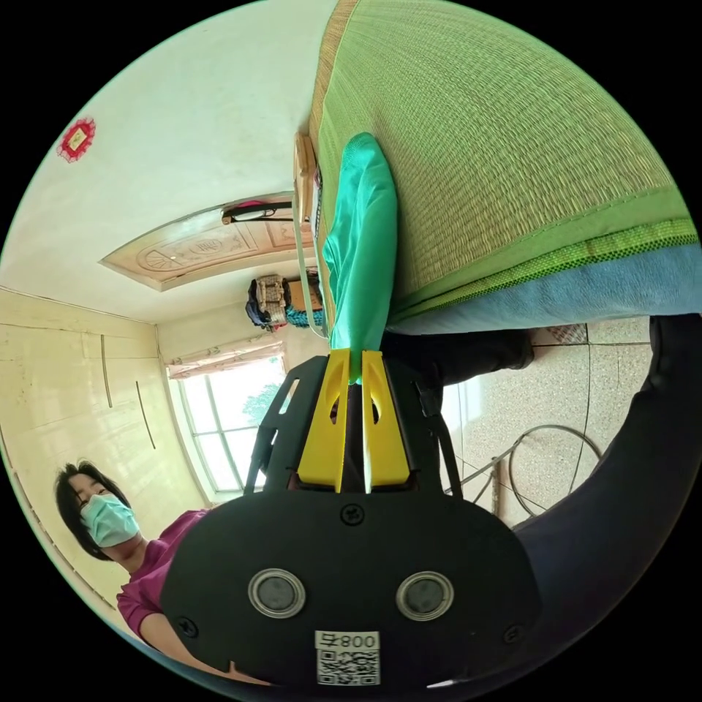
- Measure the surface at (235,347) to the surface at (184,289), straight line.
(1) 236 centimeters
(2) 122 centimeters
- 2
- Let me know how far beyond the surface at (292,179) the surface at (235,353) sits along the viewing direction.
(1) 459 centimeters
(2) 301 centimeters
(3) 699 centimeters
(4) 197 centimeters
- 4
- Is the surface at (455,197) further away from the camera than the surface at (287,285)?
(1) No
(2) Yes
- 1
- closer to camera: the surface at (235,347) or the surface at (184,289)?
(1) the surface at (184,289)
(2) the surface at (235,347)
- 1
